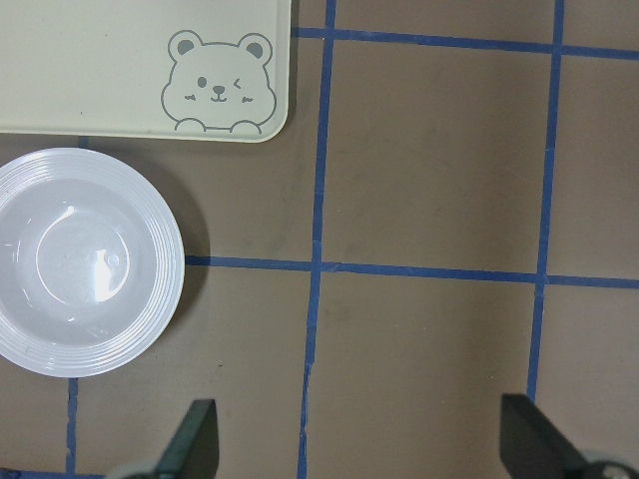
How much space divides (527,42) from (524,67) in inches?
1.02

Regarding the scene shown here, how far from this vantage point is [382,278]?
1.597ft

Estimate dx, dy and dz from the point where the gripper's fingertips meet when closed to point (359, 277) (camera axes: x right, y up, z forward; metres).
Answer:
(0.025, 0.016, 0.327)

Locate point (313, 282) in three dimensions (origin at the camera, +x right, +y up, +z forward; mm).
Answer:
(-13, -49, 485)

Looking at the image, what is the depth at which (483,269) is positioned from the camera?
0.489 meters

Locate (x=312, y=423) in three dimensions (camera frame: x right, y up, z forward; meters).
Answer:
(-0.015, -0.200, 0.492)

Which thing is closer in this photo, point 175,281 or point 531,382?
point 175,281

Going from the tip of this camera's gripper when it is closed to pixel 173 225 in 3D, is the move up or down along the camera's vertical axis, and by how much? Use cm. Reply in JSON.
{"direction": "up", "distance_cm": 7.1}

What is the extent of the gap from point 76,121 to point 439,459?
1.711 ft

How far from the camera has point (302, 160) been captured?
18.86 inches

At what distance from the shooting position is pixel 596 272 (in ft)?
1.614

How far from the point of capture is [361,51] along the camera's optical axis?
0.475 metres

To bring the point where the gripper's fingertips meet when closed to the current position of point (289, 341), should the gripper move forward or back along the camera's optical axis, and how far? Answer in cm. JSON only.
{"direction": "forward", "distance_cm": 32.8}

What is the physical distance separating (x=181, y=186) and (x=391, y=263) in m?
0.234

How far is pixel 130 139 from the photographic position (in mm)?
473

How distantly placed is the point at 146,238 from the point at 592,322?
477 mm

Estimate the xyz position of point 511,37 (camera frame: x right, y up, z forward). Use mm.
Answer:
(193, 207, 478)

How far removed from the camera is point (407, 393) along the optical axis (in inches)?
19.41

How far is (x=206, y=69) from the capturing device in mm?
470

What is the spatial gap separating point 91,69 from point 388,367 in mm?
436

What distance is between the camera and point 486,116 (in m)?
0.481

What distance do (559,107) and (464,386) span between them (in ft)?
1.024

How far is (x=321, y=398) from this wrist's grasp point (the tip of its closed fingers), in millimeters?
350
